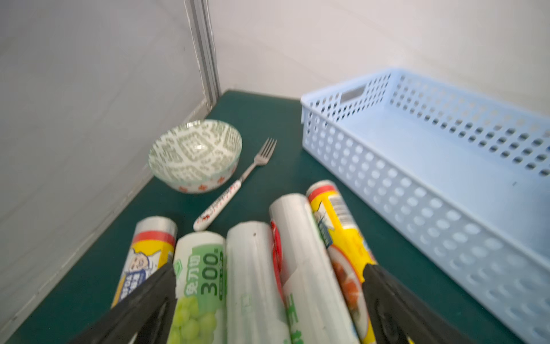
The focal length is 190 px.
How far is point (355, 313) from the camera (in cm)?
15.4
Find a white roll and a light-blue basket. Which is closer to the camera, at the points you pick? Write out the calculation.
White roll: at (318, 314), depth ≈ 13.8 cm
Light-blue basket: at (442, 155), depth ≈ 32.2 cm
Compare the depths: 13.8 < 32.2
Closer: white roll
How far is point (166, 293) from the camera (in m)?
0.09
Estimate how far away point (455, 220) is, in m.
0.17
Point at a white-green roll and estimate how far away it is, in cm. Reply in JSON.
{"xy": [199, 256], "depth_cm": 16.2}
